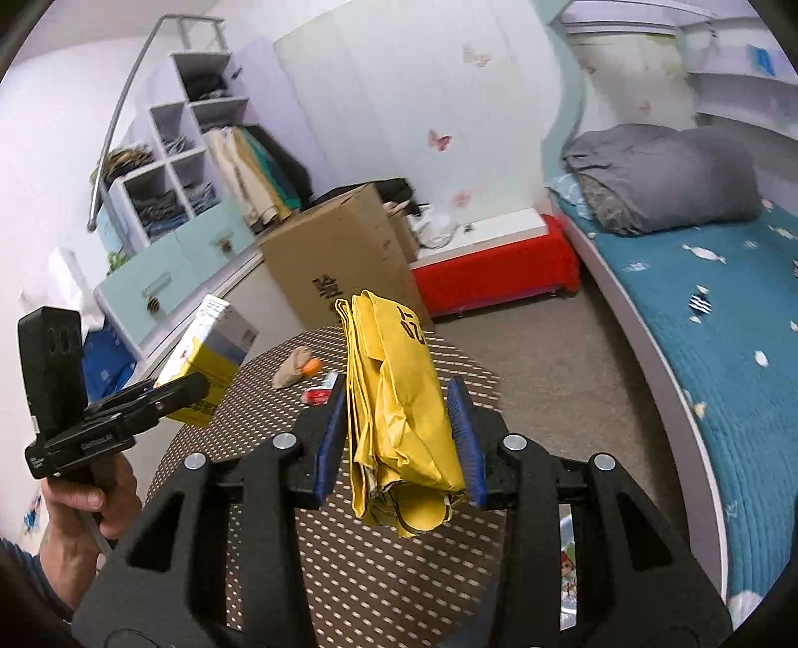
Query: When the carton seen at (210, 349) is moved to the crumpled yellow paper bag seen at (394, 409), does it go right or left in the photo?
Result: Right.
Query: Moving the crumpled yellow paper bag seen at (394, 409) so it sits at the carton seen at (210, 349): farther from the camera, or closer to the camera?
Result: Farther.
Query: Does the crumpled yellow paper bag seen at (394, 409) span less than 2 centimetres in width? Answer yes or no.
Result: No.
